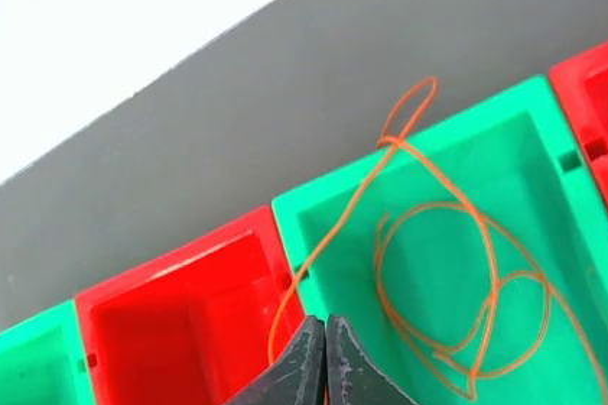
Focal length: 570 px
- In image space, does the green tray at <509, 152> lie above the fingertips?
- yes
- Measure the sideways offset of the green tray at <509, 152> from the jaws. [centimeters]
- right by 7.9 cm
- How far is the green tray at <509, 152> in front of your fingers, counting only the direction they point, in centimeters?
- 11.5 cm
